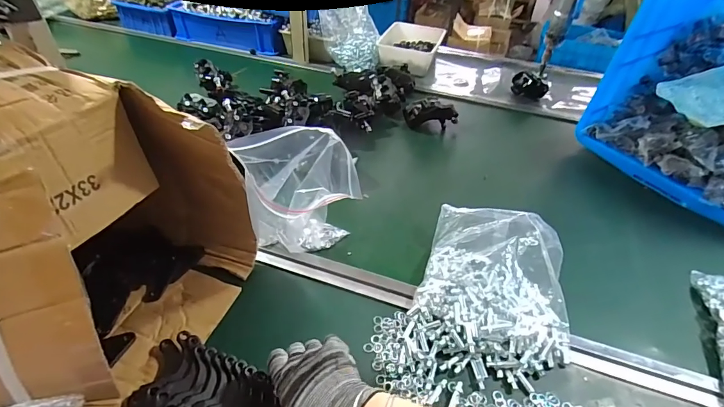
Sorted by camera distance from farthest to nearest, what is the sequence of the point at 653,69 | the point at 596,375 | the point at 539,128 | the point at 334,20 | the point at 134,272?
1. the point at 334,20
2. the point at 539,128
3. the point at 653,69
4. the point at 134,272
5. the point at 596,375

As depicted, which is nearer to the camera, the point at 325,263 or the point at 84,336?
the point at 84,336

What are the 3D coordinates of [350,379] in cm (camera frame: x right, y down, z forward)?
(-1.1, 17.0, 39.4)

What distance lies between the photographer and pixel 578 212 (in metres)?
0.765

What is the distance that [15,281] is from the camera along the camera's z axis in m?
0.347

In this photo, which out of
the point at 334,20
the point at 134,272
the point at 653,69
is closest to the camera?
the point at 134,272

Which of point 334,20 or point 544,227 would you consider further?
point 334,20

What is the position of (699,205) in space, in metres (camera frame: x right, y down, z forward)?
(0.611, 0.004, 0.740)

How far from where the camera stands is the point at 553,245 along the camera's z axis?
57.5cm

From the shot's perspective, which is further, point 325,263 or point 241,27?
point 241,27

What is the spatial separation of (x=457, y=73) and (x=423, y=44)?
0.137 meters

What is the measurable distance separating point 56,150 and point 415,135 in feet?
2.212

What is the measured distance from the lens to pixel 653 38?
0.801 metres

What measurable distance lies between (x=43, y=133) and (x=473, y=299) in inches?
19.85

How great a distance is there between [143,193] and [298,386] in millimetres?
275

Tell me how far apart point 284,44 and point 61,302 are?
992 millimetres

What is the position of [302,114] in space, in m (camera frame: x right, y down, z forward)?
(-0.122, -0.183, 0.842)

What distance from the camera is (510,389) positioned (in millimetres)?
483

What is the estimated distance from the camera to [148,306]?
547 mm

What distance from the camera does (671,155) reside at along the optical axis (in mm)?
765

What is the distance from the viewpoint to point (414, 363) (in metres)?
0.497

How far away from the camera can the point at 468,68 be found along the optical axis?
1170 mm

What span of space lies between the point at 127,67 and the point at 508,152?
3.745 feet
